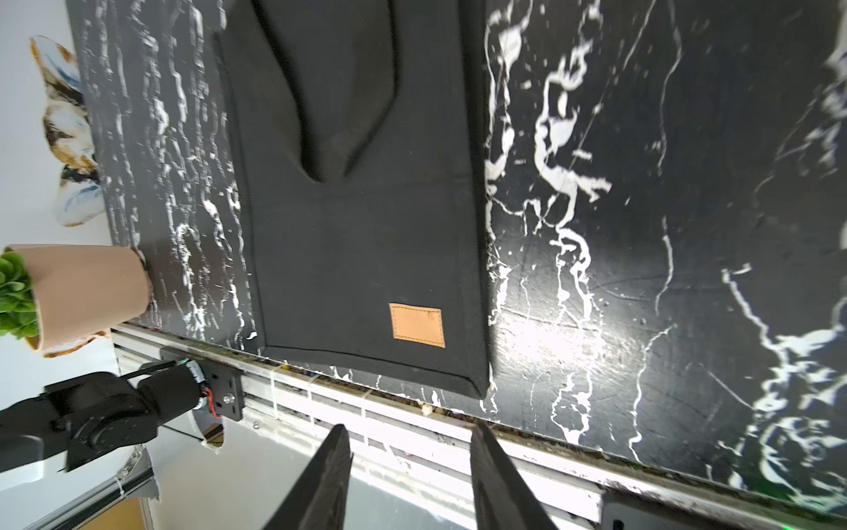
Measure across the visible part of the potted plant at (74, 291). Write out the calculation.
True span: about 12.2 cm
Edge pixels: (74, 245), (74, 338)
Apparent span = 338 - 245 = 93 px
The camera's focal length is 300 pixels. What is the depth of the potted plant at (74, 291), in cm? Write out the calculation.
Distance = focal length * true span / apparent span = 300 * 12.2 / 93 = 39.4 cm
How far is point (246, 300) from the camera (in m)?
0.369
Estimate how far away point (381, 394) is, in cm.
29.8
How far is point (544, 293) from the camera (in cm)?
20.7
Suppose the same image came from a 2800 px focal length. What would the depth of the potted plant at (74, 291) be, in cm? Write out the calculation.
Distance = focal length * true span / apparent span = 2800 * 12.2 / 93 = 367.3 cm
